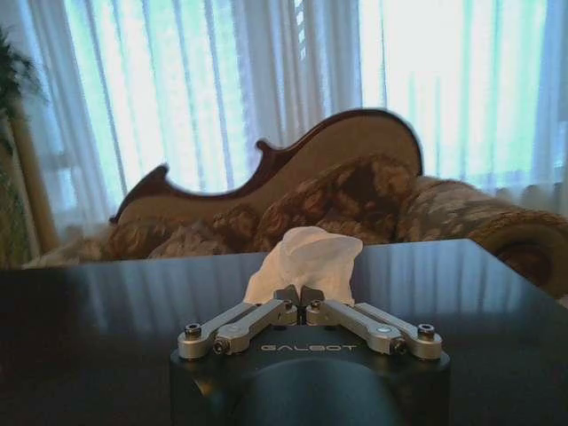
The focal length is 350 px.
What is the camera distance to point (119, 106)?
2378mm

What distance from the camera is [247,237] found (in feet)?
5.424

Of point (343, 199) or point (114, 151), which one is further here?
point (114, 151)

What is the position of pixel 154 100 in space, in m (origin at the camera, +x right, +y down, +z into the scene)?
(-0.850, -0.778, 2.357)

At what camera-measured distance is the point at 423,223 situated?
128.8 cm

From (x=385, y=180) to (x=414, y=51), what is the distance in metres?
1.211

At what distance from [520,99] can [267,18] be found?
5.626ft

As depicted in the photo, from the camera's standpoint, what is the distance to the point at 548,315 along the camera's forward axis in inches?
14.91

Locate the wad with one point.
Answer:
(306, 264)

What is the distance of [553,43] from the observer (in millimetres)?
2134

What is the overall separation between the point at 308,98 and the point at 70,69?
1.635 meters

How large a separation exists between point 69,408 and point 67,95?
8.717ft

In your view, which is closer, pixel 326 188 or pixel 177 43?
pixel 326 188

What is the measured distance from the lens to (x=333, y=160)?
5.584 feet

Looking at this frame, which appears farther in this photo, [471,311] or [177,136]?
[177,136]

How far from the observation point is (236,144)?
2403 mm

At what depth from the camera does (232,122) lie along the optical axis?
2.367m

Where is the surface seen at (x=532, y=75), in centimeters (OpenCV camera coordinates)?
(161.0, -88.2, 218.2)
